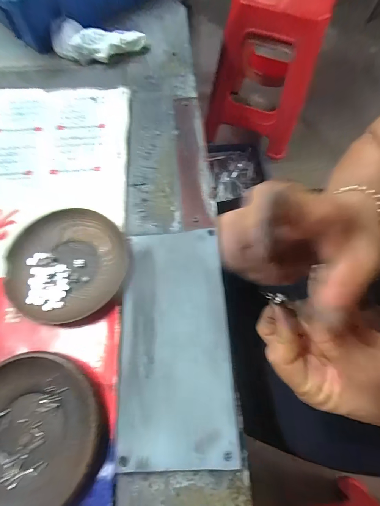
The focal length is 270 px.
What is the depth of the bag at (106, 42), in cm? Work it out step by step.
Endpoints: (51, 29), (147, 47)
Real span ≈ 14.0 cm
Span in the image = √((147 - 51)² + (47 - 29)²) = 98 px
Depth = focal length × real span / span in the image = 270 × 14.0 / 98 = 38.6 cm
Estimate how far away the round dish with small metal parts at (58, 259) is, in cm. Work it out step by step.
Endpoints: (6, 265), (128, 265)
Real span ≈ 12.1 cm
Span in the image = 128 - 6 = 122 px
Depth = focal length × real span / span in the image = 270 × 12.1 / 122 = 26.8 cm
